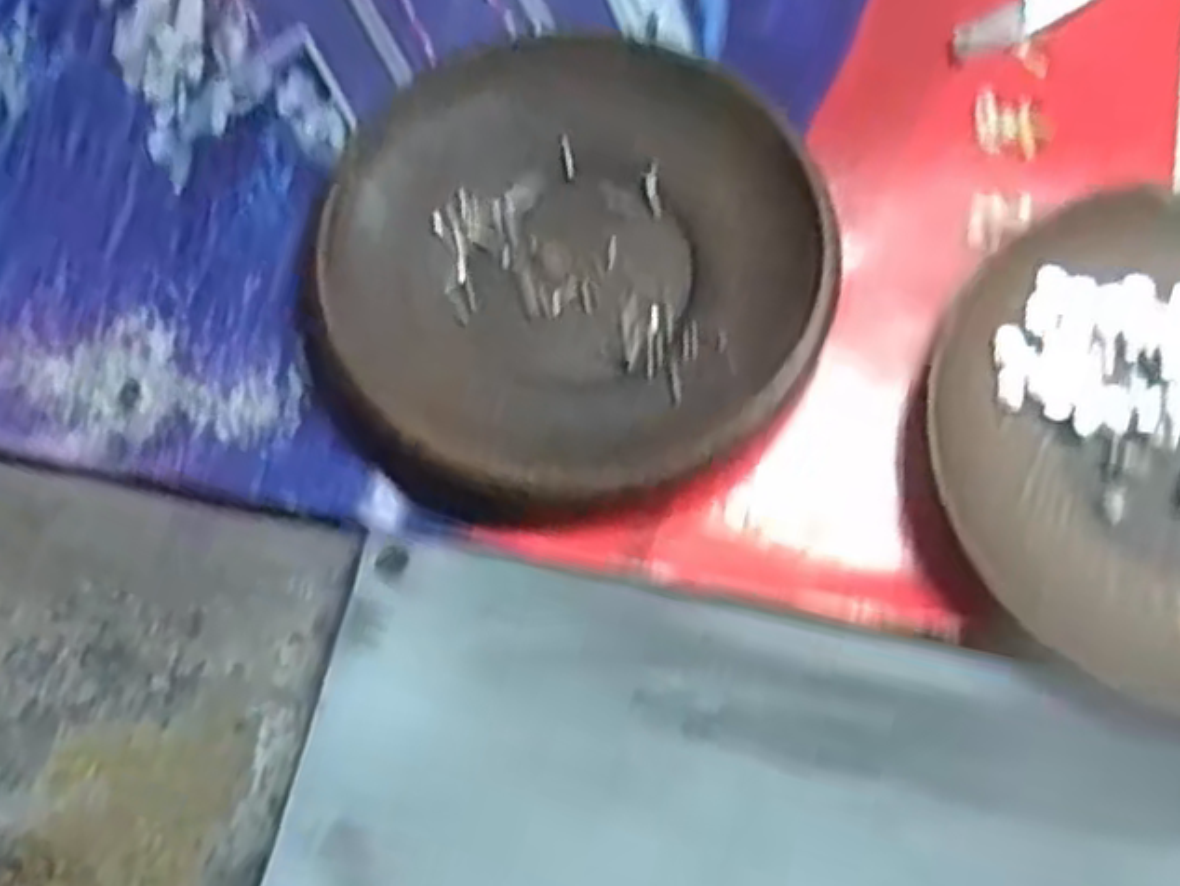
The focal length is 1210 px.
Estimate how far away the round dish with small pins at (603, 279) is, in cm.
27.5
